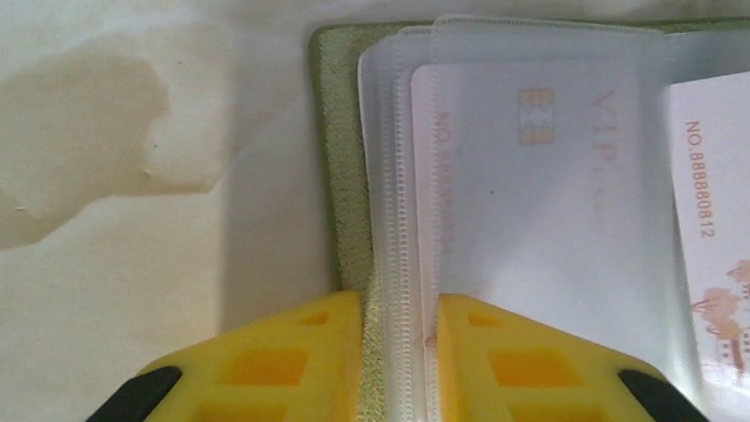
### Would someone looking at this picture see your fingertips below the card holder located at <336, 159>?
yes

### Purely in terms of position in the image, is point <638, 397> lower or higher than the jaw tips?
lower

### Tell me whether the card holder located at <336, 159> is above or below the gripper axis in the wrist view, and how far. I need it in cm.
up by 2.7

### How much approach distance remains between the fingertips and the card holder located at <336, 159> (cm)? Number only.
1.3

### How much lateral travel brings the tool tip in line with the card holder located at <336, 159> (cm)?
left by 1.2

